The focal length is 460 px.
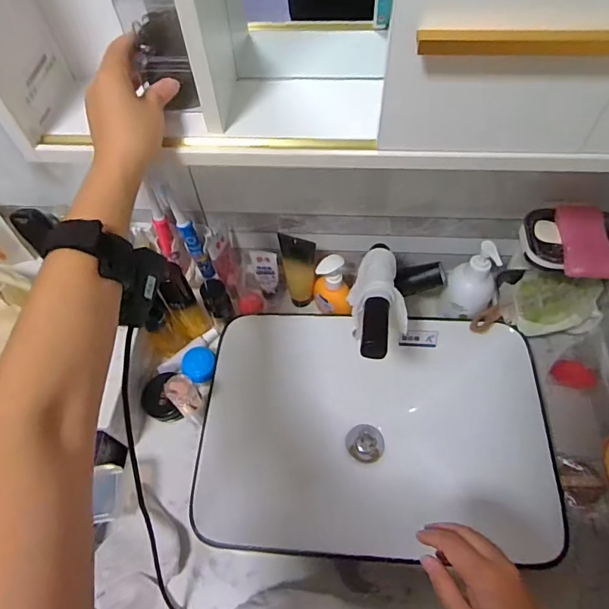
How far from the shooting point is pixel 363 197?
731 millimetres

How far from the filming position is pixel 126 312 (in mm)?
385

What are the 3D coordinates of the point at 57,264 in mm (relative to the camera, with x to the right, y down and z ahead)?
(-170, -27, 314)

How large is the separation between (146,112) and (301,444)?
501 millimetres

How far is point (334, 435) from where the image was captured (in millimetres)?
715

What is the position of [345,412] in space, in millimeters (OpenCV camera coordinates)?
(65, 173, 730)

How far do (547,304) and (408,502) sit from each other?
0.352 meters

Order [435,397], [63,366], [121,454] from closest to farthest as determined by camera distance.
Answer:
[63,366]
[121,454]
[435,397]

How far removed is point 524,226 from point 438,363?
9.33 inches

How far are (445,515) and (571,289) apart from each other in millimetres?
367

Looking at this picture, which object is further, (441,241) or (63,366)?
(441,241)

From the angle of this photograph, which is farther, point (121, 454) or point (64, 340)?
point (121, 454)

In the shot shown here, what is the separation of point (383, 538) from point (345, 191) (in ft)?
1.734

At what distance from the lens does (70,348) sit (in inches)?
12.04

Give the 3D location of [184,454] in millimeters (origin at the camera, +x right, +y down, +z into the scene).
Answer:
(-174, 217, 660)

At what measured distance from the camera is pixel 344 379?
0.740 m

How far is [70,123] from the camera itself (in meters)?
0.466

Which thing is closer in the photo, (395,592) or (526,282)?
(395,592)

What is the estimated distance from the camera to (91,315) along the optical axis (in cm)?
32.2

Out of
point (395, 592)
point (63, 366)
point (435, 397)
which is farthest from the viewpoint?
point (435, 397)

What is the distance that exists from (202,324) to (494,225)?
47.8 centimetres

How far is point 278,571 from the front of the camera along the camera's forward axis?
0.586m

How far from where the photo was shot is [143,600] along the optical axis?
0.572 m
